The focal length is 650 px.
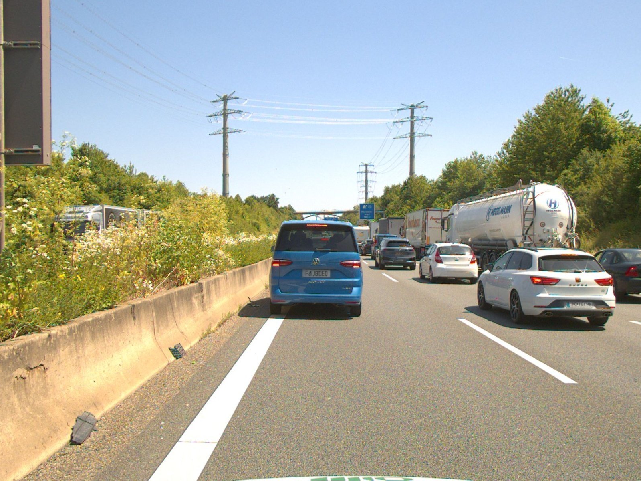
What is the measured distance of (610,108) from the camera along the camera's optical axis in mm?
62379

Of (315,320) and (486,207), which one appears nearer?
(315,320)

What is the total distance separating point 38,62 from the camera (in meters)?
5.97

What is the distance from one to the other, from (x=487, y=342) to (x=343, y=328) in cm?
266

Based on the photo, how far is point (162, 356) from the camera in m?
7.63

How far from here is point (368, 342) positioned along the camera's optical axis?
968 cm

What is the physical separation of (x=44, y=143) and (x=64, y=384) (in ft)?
7.25

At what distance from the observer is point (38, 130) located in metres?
6.01

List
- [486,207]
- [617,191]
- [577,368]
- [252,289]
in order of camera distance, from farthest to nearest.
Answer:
[617,191], [486,207], [252,289], [577,368]

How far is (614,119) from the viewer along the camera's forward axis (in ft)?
205

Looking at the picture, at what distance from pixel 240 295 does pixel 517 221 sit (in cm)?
1434

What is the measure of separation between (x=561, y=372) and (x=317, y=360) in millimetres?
2957

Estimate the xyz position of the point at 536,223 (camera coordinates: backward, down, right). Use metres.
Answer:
(-24.78, -0.62, 8.31)

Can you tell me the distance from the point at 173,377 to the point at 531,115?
6774cm

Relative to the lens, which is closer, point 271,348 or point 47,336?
point 47,336

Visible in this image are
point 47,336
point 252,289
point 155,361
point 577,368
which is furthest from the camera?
point 252,289

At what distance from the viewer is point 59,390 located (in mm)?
4946

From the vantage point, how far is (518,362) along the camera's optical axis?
8.36 m

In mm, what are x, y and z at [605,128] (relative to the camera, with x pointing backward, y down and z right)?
(-58027, -9599, 25727)

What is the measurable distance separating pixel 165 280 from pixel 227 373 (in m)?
2.54

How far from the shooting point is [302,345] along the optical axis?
936 centimetres

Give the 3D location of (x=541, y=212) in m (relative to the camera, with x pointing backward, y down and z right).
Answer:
(-24.71, -1.04, 8.45)

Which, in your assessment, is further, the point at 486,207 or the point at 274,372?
the point at 486,207
